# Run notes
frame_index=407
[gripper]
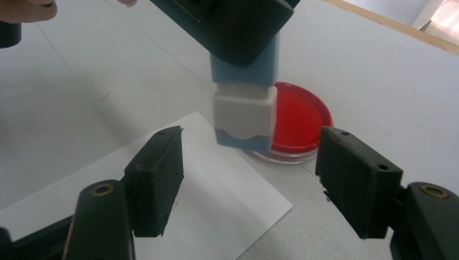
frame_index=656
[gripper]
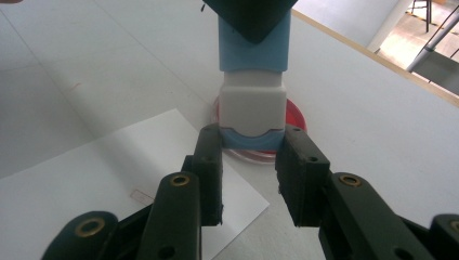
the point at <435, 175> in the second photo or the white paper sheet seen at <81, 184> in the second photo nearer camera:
The white paper sheet seen at <81, 184> in the second photo
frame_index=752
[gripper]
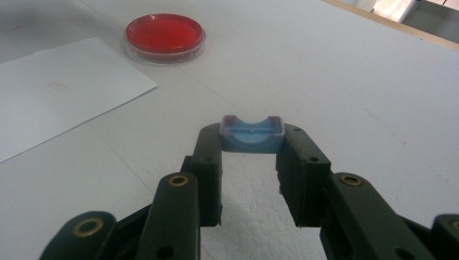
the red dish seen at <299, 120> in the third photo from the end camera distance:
7 inches
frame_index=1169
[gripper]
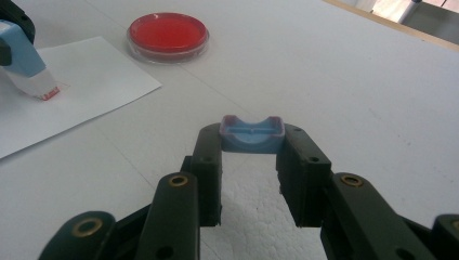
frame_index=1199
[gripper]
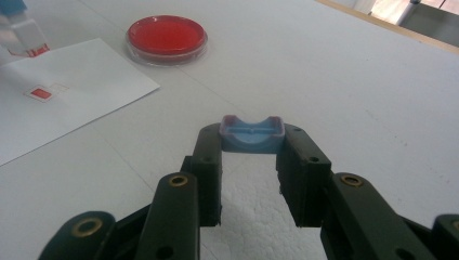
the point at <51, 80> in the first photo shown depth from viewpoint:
8 inches
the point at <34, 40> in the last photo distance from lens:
6 inches
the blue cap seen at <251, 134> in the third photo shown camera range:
3 inches
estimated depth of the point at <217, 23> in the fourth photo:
11 inches
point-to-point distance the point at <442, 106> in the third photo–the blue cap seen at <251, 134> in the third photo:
10 inches
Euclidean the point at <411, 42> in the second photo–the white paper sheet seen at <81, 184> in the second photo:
128 inches
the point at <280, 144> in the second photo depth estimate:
3 inches
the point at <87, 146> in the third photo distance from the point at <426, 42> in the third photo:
17 inches
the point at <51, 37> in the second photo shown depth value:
9 inches
